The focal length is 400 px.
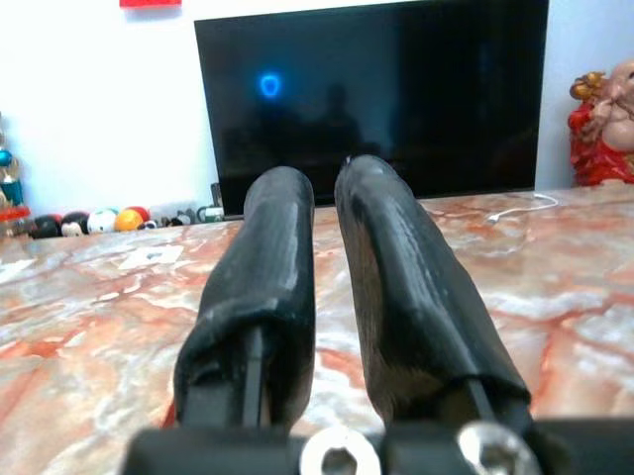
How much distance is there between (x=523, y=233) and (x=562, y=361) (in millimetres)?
367

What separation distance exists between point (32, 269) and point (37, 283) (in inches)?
3.64

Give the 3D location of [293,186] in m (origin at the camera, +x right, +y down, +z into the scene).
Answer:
(-0.005, -0.010, 0.088)

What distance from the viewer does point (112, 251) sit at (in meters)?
0.81

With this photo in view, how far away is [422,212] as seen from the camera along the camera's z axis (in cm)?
8.0

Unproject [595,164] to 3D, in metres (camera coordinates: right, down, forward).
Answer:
(0.954, -0.231, 1.338)

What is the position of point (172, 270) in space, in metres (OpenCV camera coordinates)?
(-0.244, 0.065, 0.680)

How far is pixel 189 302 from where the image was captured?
557 mm

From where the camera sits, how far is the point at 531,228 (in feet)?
2.29

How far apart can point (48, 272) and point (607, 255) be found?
0.93m

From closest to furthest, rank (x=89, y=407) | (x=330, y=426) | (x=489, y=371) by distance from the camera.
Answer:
(x=489, y=371), (x=330, y=426), (x=89, y=407)

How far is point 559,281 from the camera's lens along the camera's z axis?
1.642 feet

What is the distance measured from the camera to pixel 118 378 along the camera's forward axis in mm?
405

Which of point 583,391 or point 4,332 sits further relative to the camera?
point 4,332

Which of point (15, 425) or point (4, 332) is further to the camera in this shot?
point (4, 332)

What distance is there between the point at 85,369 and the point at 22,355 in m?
0.10

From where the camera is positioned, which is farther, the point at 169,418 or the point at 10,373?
the point at 10,373

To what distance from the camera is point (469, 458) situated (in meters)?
0.05

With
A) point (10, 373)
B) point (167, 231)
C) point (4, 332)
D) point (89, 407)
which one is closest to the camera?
point (89, 407)

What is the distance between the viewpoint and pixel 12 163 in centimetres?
144.4

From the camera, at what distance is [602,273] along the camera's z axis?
20.14 inches

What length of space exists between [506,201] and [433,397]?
2.957 ft

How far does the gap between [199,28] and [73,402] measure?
1139 millimetres
